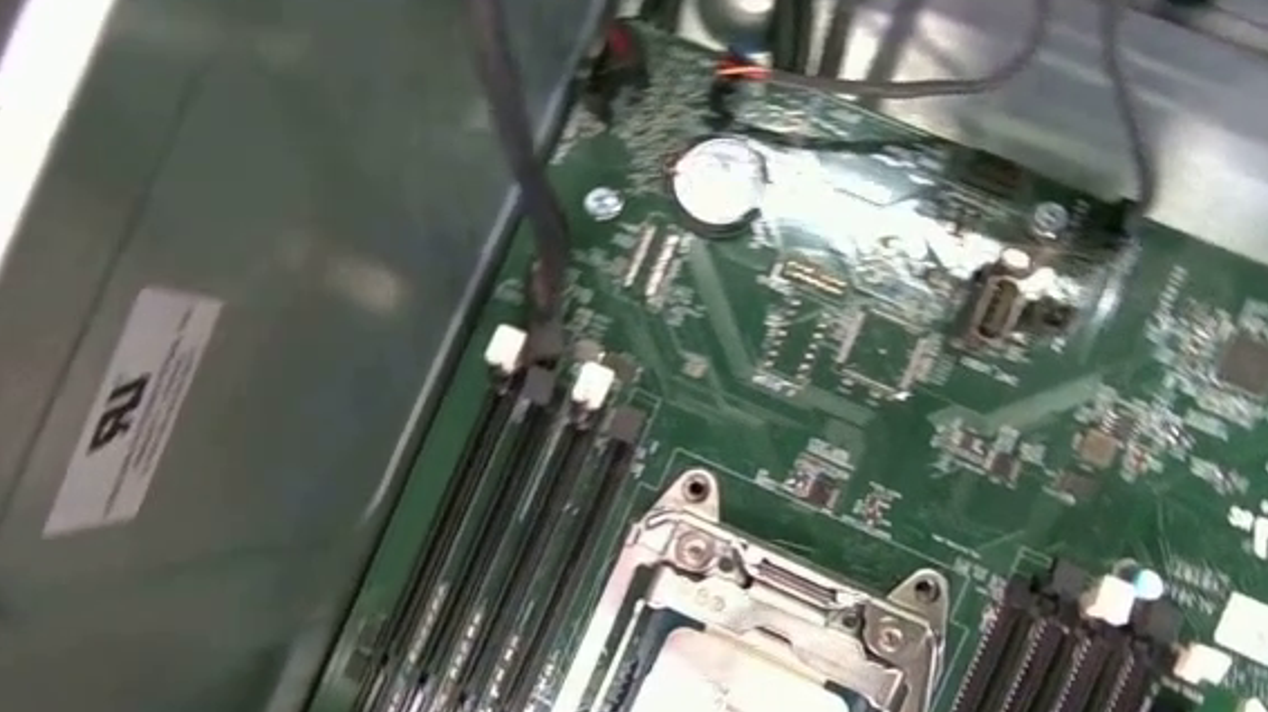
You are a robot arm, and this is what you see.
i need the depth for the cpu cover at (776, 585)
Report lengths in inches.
7.7in.
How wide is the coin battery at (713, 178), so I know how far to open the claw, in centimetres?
2.1cm.
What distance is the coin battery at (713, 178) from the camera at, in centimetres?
20.0cm.
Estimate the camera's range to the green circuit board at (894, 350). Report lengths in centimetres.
20.0cm.
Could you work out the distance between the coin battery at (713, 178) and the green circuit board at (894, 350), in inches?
2.2in.
